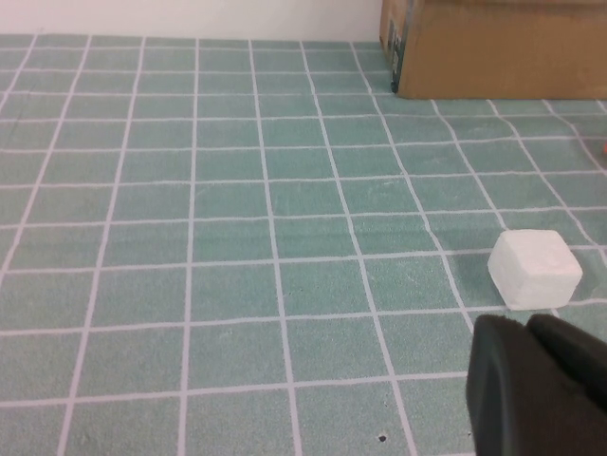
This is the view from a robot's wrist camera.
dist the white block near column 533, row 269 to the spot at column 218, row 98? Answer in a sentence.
That's roughly 27.8 cm.
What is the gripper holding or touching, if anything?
Nothing that can be seen
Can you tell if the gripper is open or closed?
No, only a dark part that may belong to the gripper shows at the lower right, so I can't tell.
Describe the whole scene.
The photo looks down on a green surface marked with a grid of pale lines. A small white block sits toward the right, and a brown box-like object stands at the top right. A dark, rounded object fills the lower right corner, and a bit of something reddish shows at the right edge.
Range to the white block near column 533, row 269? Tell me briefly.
28.8 cm or so.
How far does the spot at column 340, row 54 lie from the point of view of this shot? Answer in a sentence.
The depth is 52.5 cm.
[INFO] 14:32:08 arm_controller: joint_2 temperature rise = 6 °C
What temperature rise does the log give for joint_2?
6 °C
